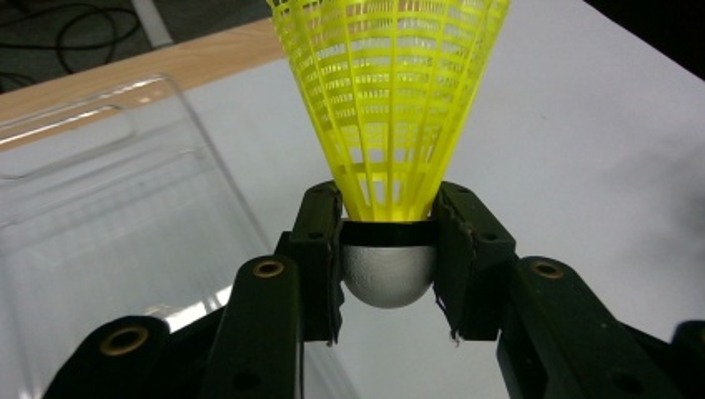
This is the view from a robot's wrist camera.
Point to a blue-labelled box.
Not in this picture
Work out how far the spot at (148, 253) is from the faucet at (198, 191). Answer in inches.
Not found
Can you see a shuttlecock? Write 1 for yes and 0 for no.
1
